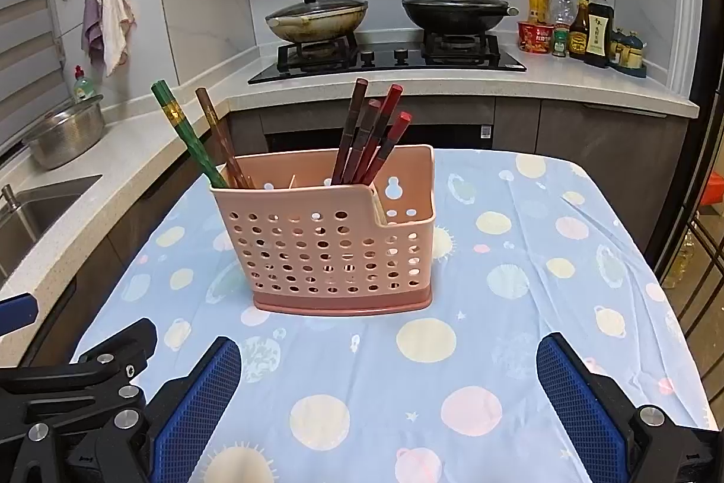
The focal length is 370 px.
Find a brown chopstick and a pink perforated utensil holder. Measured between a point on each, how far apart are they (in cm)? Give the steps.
Brown chopstick: pixel (220, 135), depth ≈ 29.8 cm
Pink perforated utensil holder: pixel (328, 237), depth ≈ 29.6 cm
Gap across the image ≈ 13.8 cm
Depth gap = 29.8 - 29.6 = 0.2 cm
Straight-line distance = √(gap across the image² + depth gap²) = √(13.8² + 0.2²) = 13.8 cm
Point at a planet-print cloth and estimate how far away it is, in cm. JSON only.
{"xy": [388, 403], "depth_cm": 27.8}
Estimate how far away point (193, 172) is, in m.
0.721
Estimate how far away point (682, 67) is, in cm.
75.0
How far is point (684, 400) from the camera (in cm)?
23.6
